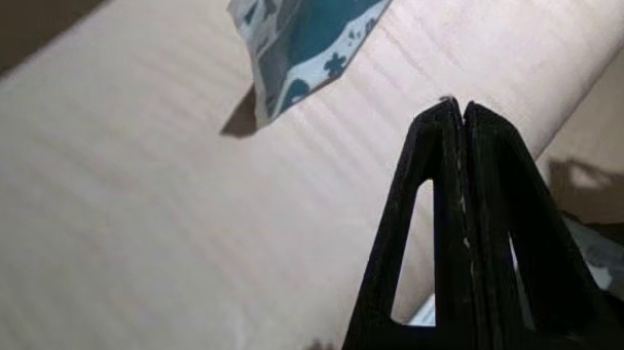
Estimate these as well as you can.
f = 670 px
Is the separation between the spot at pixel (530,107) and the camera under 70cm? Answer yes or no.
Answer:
yes
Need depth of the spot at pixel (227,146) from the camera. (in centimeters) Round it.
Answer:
~31cm
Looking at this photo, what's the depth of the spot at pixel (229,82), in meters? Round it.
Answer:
~0.32m
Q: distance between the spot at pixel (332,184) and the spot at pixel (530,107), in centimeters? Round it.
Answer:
~11cm
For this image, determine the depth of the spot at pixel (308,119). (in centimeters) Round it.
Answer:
~32cm
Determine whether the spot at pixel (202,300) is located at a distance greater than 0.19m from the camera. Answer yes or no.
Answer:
yes
